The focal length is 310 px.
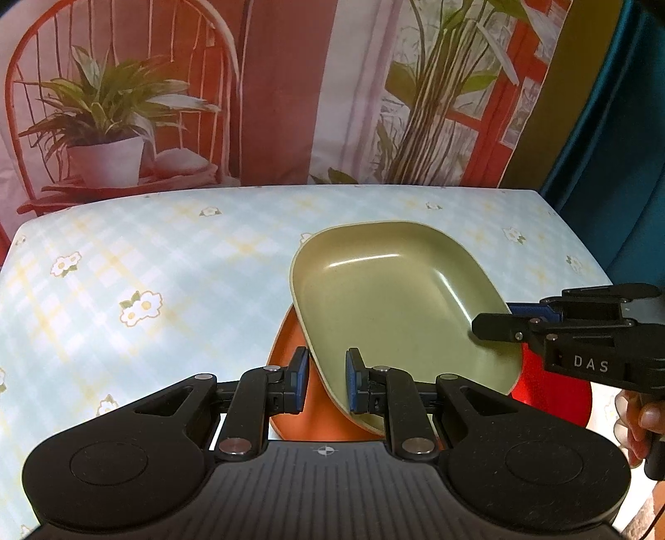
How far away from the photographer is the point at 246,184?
1.587ft

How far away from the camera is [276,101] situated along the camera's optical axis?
1.243 feet

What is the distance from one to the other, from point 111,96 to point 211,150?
0.185 m

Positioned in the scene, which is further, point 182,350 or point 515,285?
point 515,285

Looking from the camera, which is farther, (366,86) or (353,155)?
(353,155)

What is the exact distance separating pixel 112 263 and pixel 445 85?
509 millimetres

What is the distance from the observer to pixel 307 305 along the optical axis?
18.8 cm

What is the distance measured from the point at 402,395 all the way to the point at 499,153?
0.582 meters

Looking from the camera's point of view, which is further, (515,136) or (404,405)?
(515,136)

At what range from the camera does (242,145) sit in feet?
1.394

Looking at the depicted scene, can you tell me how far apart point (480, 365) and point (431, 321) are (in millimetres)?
47

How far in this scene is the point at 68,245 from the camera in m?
0.286

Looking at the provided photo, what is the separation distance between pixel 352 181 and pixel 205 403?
0.486 meters

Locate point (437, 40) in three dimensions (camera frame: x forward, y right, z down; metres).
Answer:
(0.323, 0.158, -0.341)

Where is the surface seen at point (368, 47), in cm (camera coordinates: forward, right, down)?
(32.9, 5.6, -31.5)

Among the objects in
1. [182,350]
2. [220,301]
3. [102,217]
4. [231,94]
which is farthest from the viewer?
[231,94]

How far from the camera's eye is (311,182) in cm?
50.2

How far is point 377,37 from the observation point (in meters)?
0.318

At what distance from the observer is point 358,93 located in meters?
0.388

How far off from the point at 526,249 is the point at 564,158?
42.4 cm

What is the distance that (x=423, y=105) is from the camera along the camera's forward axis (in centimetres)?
41.0

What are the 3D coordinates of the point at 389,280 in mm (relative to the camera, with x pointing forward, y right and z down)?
(214, 44, 0)

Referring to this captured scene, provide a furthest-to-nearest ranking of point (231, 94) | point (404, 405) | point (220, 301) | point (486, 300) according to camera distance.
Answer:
point (231, 94)
point (220, 301)
point (486, 300)
point (404, 405)
